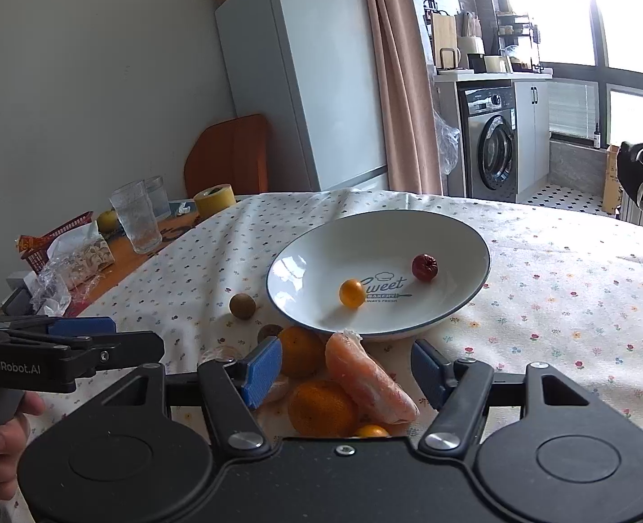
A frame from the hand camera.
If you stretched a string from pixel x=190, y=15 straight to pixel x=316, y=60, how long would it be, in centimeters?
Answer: Estimated: 71.2 cm.
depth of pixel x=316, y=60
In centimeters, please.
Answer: Its depth is about 95.2 cm.
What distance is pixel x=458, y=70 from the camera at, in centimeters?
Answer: Looks like 136.8 cm.
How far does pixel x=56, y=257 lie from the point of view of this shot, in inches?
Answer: Approximately 18.8 in.
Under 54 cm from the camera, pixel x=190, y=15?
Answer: no
